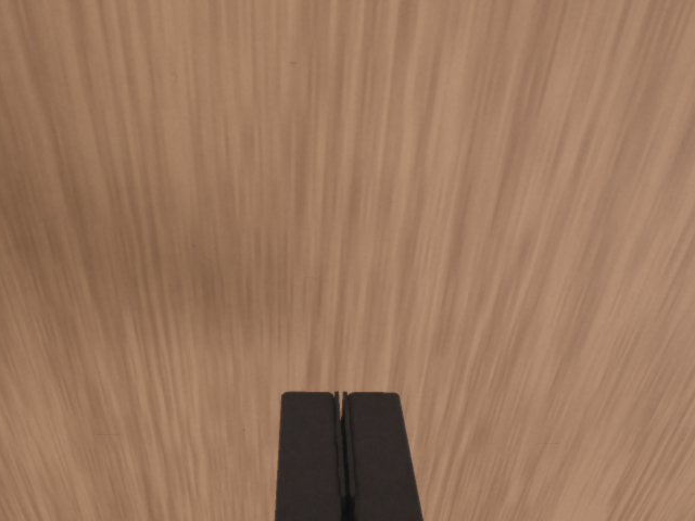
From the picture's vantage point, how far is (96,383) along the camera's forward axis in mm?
187

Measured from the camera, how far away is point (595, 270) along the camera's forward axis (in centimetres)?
17.1

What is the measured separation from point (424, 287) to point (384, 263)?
15 mm

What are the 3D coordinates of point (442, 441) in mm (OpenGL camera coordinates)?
(36, -69, -211)

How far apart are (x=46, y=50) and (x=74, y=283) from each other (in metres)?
0.069

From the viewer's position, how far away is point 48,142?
14.0 centimetres

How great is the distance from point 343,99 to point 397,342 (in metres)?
0.083

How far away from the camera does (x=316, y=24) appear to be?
129 millimetres

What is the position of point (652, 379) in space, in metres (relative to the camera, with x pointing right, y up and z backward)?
(0.106, -0.041, -0.198)

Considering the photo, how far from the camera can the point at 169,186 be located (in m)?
0.148

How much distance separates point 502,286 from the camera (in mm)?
173

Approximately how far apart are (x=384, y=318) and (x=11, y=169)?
0.117 meters

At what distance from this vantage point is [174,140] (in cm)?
14.2

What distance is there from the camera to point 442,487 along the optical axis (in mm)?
226

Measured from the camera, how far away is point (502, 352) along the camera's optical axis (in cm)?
18.8

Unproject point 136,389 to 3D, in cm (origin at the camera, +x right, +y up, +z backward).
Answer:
(-7.5, -4.6, -18.9)
